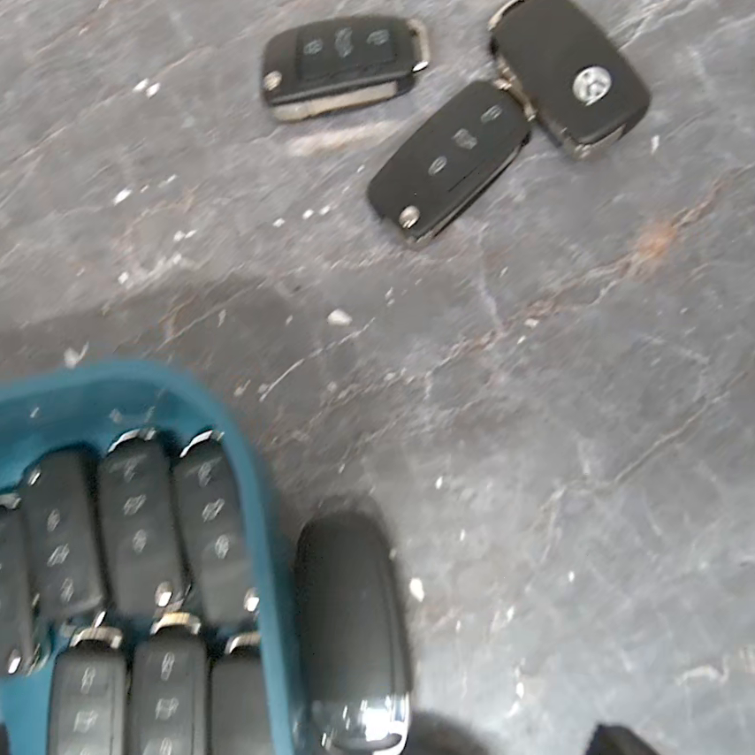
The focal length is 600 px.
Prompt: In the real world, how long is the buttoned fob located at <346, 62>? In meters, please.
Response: 0.070 m

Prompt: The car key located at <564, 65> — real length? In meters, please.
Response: 0.068 m

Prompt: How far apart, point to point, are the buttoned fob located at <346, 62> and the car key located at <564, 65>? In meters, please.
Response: 0.084 m

